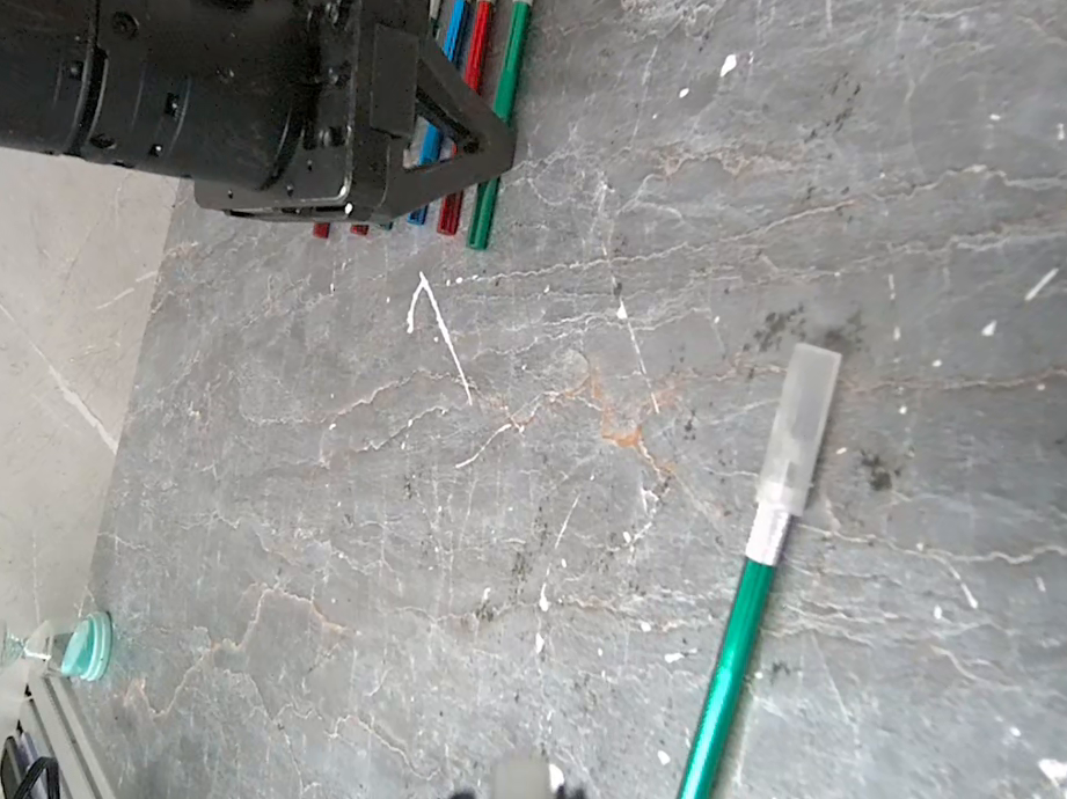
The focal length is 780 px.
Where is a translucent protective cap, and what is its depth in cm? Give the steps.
Location: (809, 389)
Opposite edges: (779, 505), (818, 348)
Span in pixels = sqrt((818 - 779)^2 + (505 - 348)^2) = 162 px
Actual span: about 3.9 cm
Distance = focal length * actual span / span in pixels = 780 * 3.9 / 162 = 18.8 cm
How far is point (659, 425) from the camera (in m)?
0.238
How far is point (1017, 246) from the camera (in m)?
0.176
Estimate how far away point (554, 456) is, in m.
0.268
